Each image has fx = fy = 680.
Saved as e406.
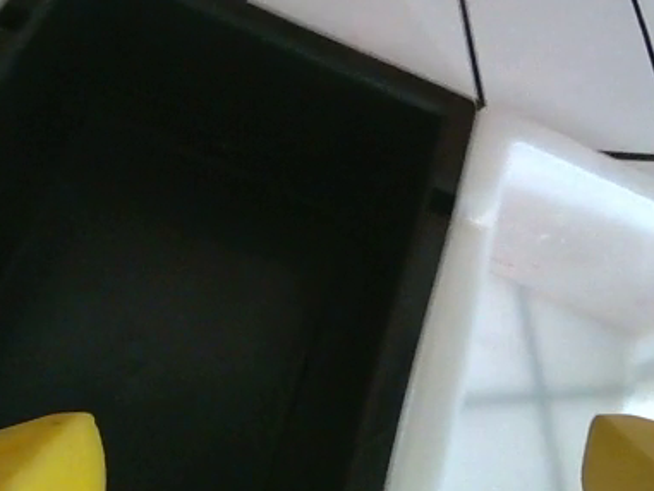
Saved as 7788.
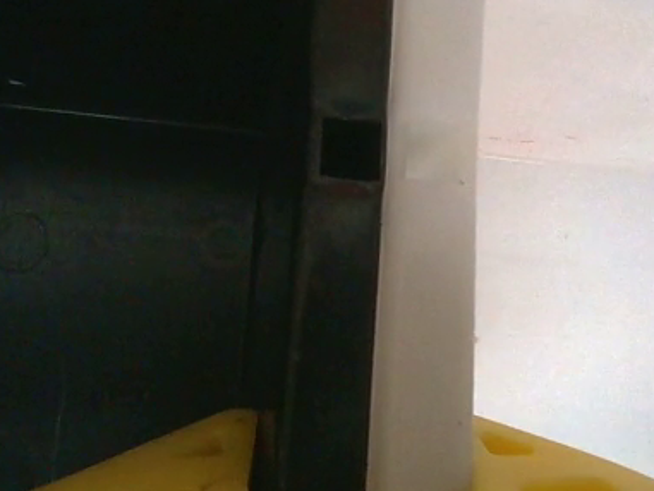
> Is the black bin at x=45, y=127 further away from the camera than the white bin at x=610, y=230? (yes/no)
No.
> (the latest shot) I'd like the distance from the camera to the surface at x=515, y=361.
16.4 cm.
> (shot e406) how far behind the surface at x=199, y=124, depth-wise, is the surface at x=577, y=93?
8.2 cm.
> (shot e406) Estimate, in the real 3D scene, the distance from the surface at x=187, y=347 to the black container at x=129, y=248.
3.8 cm.
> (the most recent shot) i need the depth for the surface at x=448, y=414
7.5 cm.
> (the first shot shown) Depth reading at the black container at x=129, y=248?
22.1 cm.
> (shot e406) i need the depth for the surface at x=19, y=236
20.9 cm.
